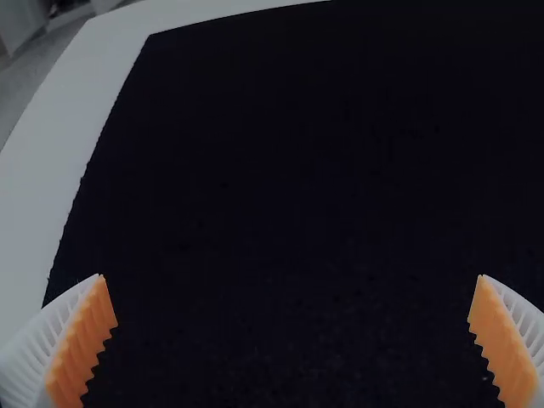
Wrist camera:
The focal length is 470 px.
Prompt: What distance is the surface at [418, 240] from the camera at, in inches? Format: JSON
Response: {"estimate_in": 12.3}

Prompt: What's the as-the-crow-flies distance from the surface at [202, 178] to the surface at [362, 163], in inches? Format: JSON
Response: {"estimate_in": 5.3}

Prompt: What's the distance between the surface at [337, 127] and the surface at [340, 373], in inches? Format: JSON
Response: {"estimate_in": 8.8}

